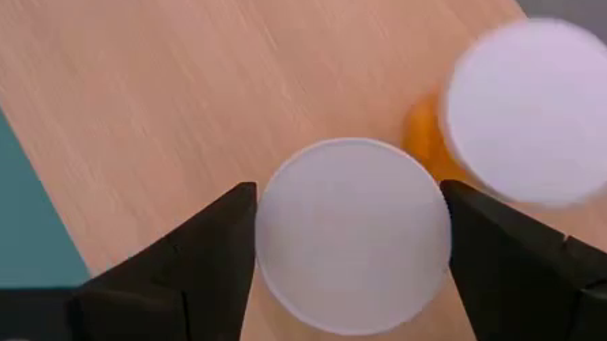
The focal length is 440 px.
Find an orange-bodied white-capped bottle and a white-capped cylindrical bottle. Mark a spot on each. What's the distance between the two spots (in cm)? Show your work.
Orange-bodied white-capped bottle: pixel (536, 131), depth ≈ 9.7 cm
White-capped cylindrical bottle: pixel (353, 232), depth ≈ 9.5 cm
Gap in the image plane ≈ 4.7 cm
Depth gap = 9.7 − 9.5 = 0.2 cm
Distance = √(gap in the image plane² + depth gap²) = √(4.7² + 0.2²) = 4.7 cm
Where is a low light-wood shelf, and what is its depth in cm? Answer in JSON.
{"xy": [180, 38], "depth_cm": 16.3}
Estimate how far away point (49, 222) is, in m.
0.245
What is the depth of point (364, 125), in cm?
16.0
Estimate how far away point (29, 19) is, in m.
0.163
